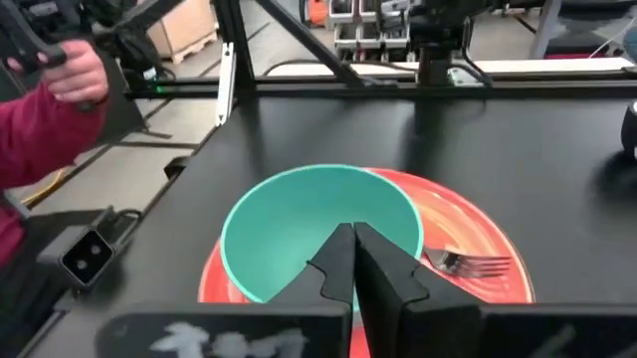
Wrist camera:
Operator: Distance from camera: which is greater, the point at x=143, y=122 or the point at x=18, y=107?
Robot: the point at x=143, y=122
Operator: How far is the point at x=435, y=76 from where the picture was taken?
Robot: 55.0 centimeters
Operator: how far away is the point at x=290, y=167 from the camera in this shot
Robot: 43.2 centimeters
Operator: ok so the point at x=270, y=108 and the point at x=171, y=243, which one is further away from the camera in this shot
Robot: the point at x=270, y=108
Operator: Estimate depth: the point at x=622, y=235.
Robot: 30.0 centimeters
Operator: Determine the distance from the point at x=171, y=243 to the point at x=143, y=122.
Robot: 243.4 centimeters
